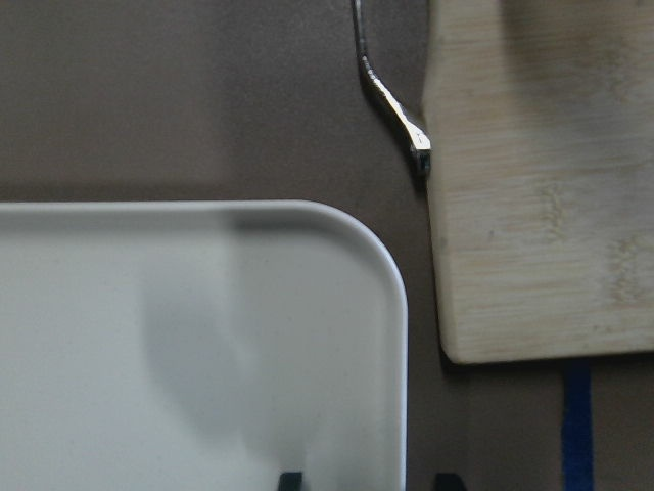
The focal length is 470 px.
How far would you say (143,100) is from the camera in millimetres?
155

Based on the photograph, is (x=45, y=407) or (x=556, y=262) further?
(x=45, y=407)

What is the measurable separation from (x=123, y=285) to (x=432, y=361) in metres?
0.106

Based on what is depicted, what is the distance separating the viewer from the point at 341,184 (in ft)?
0.502

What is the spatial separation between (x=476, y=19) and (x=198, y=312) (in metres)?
0.123

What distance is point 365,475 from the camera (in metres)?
0.157

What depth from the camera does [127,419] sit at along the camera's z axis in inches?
6.34

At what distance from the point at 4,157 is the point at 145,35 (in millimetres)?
63

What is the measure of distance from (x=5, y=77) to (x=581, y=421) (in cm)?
22.2

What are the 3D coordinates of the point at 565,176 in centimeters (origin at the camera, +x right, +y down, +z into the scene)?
(6.8, -1.9, 13.4)

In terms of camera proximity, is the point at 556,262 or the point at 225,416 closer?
the point at 556,262

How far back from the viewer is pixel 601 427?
15.3cm

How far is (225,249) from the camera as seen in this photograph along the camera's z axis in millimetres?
155

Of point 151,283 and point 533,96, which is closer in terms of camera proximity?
point 533,96

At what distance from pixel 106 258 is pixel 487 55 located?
0.135 metres

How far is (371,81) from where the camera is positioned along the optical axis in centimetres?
14.8

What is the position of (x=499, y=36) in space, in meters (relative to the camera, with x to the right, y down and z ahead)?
(0.048, -0.058, 0.133)

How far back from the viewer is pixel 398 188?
152mm

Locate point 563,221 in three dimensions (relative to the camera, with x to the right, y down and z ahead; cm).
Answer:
(6.7, -0.6, 13.5)

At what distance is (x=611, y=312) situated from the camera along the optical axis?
136 millimetres
